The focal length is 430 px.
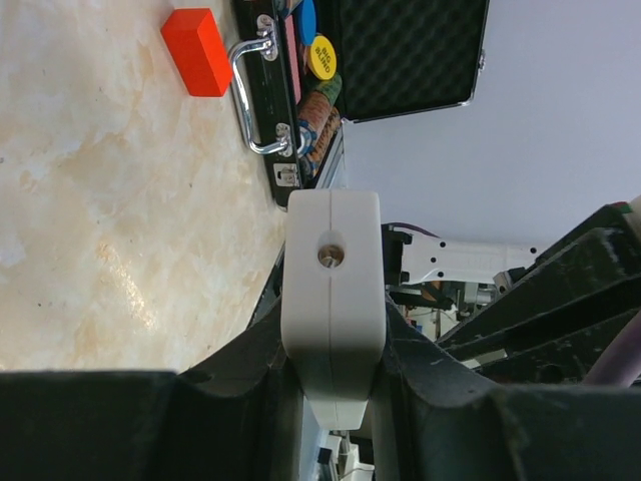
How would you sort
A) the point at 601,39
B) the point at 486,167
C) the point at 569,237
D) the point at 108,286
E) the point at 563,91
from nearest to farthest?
1. the point at 569,237
2. the point at 108,286
3. the point at 601,39
4. the point at 563,91
5. the point at 486,167

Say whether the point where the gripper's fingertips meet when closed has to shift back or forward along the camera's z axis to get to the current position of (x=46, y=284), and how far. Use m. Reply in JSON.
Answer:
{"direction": "forward", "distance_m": 0.055}

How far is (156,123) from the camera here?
0.275m

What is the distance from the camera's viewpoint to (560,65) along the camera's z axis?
0.656 meters

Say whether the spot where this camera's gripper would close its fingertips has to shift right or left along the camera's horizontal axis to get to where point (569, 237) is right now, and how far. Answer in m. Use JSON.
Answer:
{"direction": "right", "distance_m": 0.096}

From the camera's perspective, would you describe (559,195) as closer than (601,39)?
No

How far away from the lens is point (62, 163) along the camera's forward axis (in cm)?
20.8

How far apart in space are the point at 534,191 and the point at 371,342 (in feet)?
2.746

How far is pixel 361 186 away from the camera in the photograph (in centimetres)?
90.2

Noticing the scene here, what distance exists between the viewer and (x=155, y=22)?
0.264 meters

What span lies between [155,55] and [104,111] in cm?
6.0

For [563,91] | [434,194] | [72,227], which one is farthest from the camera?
[434,194]

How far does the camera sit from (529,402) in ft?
0.107

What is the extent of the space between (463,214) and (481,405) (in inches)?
35.31

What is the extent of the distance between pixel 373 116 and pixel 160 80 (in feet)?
1.399

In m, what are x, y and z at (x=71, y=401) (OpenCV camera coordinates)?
(-0.019, 0.012, 0.033)

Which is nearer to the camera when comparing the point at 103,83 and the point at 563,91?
the point at 103,83

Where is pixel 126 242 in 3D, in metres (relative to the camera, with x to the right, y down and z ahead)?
(-0.114, 0.001, 0.258)

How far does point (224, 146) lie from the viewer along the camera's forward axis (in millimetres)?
368

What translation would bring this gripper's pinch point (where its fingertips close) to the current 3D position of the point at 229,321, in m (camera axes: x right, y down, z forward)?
(-0.091, 0.057, 0.263)

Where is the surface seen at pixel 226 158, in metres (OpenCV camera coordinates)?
(-0.080, -0.070, 0.376)

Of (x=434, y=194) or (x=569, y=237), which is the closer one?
(x=569, y=237)

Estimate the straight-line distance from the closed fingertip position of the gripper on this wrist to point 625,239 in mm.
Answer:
107

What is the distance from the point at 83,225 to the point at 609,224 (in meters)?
0.239

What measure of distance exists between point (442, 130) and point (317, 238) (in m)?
0.747

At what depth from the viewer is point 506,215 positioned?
0.866 metres

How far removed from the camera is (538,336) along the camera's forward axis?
0.174 meters
